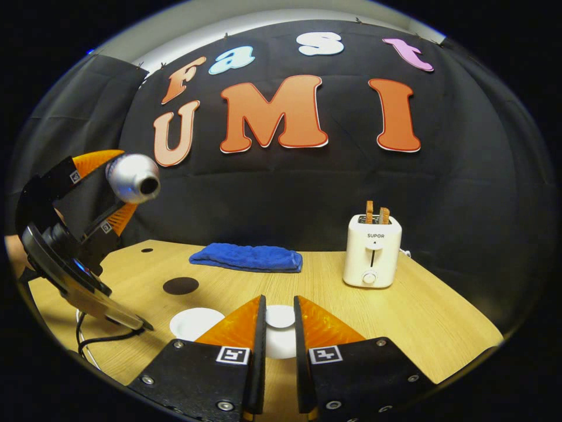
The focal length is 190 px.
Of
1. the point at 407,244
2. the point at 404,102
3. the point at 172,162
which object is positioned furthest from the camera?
the point at 172,162

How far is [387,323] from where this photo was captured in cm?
22.5

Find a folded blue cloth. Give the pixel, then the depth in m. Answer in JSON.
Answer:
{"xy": [246, 257], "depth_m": 0.551}

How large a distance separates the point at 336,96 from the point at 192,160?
1.913 feet

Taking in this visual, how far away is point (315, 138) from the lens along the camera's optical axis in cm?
52.3

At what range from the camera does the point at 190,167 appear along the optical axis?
2.162ft

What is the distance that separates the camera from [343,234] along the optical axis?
0.589 metres

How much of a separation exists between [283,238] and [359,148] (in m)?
0.419

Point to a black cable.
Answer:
(109,339)

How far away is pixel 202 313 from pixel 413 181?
631 mm

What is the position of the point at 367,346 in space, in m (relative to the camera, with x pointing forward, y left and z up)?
(0.061, -0.043, -0.075)

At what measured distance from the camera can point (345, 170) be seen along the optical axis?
52.7cm

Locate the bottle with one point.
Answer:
(132, 177)

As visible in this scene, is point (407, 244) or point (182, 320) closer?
point (182, 320)

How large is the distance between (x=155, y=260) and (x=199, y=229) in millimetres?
236

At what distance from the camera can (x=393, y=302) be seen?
0.283 meters

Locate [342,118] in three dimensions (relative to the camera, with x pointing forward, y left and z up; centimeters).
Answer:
(47.8, -18.7, 31.8)

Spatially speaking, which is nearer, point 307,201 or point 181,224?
point 307,201

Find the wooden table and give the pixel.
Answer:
(428,316)

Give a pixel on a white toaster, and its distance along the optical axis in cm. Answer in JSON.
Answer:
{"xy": [372, 251], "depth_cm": 33.9}

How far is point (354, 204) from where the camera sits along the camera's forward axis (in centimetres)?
54.9

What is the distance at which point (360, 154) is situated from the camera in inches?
19.51

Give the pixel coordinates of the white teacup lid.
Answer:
[281, 319]
